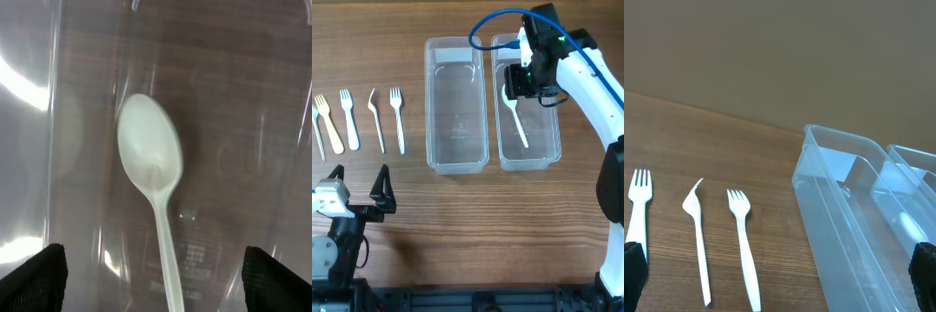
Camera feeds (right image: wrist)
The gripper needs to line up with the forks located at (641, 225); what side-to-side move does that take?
14.8 cm to the left

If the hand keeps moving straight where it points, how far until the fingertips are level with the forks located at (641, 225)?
approx. 16.6 cm

